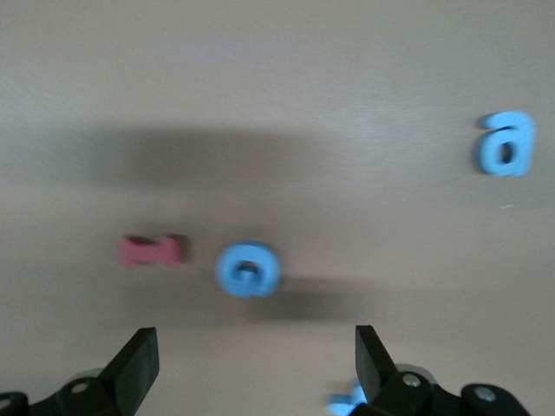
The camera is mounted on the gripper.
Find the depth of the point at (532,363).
207 mm
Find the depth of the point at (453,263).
195 mm
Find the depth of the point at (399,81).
177 mm
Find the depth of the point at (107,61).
174 mm
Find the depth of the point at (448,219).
190 mm
